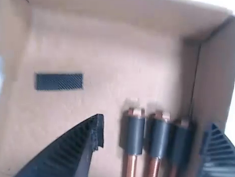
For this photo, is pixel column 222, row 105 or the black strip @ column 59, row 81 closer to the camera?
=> Pixel column 222, row 105, by the look of it.
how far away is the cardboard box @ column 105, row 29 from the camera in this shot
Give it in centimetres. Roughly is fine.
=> The cardboard box @ column 105, row 29 sits about 25 centimetres away.
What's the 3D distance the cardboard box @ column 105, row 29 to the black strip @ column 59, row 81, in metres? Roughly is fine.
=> Approximately 0.08 metres.
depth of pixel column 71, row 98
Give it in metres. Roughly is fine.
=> It's about 0.24 metres away.
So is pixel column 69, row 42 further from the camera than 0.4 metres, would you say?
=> no
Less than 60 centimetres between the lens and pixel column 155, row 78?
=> yes
